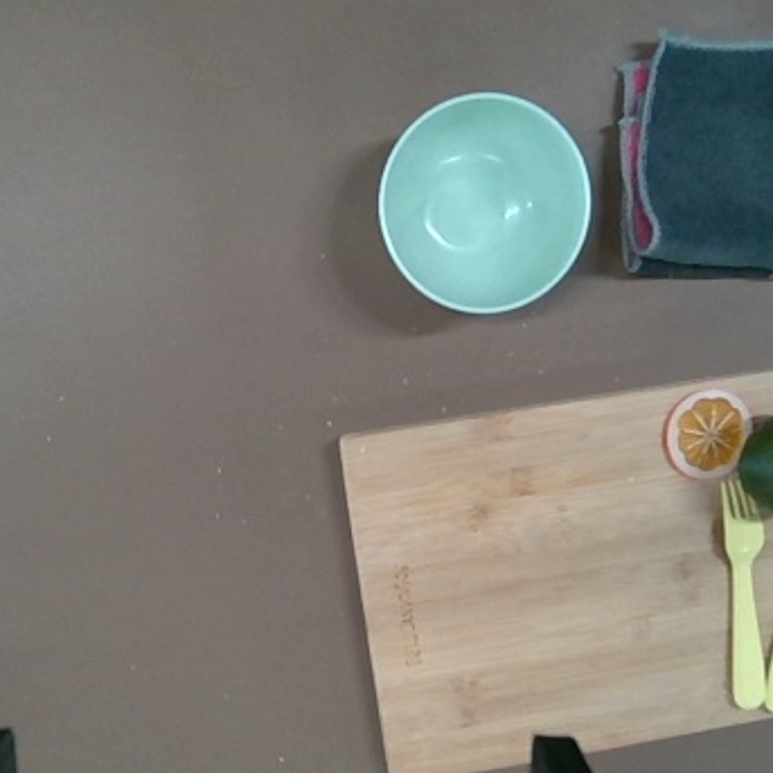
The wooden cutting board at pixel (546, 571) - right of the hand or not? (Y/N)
Y.
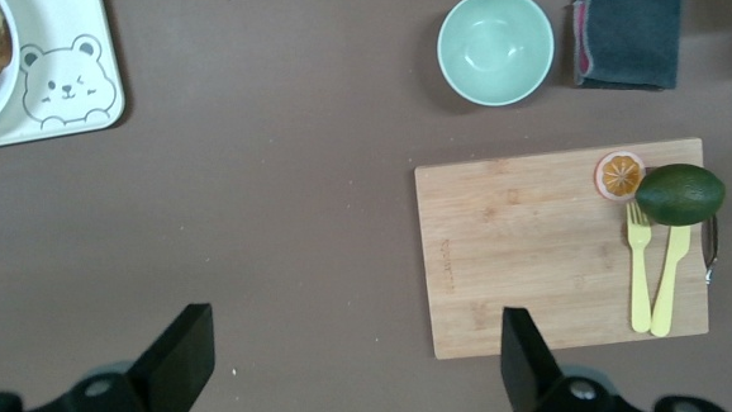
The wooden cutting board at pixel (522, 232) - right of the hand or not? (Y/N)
Y.
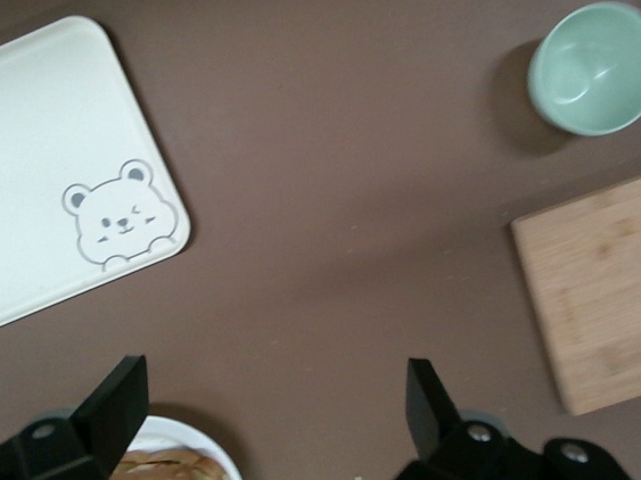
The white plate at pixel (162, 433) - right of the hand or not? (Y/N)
N.
